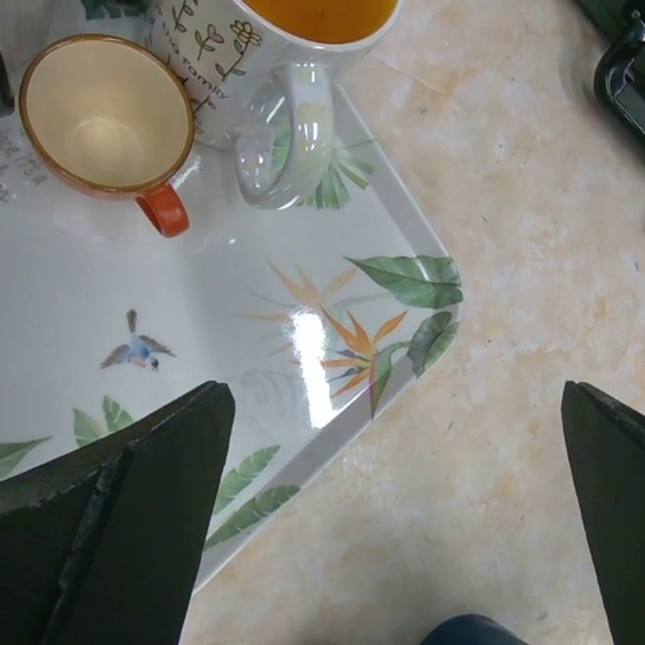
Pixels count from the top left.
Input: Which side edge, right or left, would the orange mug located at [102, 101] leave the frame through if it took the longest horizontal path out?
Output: right
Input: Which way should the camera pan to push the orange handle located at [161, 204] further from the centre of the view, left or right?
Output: right
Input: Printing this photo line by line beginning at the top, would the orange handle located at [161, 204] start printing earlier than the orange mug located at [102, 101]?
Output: no
